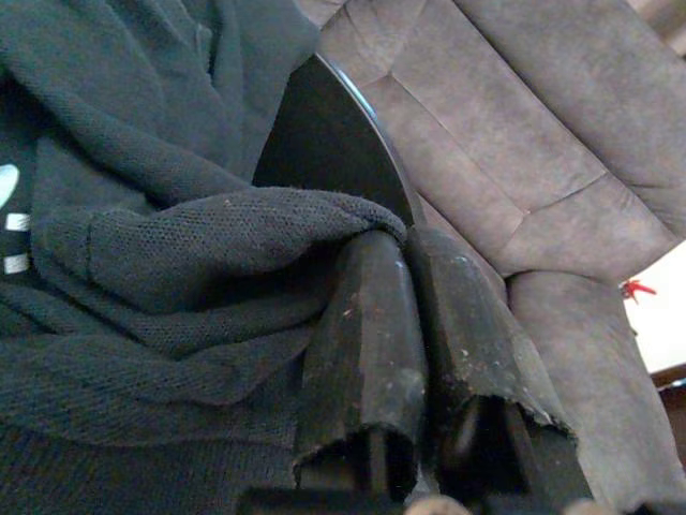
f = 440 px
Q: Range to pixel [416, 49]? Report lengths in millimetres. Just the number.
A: 840
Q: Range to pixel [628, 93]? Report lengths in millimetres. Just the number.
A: 855
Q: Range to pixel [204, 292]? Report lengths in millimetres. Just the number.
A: 89
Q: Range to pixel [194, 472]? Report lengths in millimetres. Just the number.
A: 90
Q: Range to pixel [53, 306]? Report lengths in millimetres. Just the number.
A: 91
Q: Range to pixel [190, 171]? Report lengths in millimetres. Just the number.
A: 117
